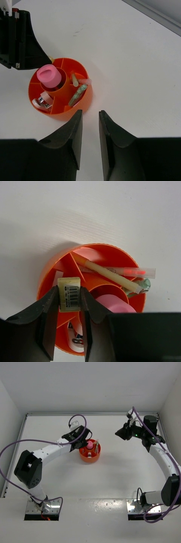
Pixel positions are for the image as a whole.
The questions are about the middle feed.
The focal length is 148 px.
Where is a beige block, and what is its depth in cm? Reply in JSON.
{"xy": [69, 294], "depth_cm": 14.7}
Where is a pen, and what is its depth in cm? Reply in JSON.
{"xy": [123, 271], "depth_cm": 19.3}
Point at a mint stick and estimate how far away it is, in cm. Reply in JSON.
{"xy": [142, 286], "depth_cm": 18.6}
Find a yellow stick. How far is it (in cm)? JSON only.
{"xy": [105, 273], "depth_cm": 19.6}
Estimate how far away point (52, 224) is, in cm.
24.8
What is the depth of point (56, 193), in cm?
24.2
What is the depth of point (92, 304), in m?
0.097
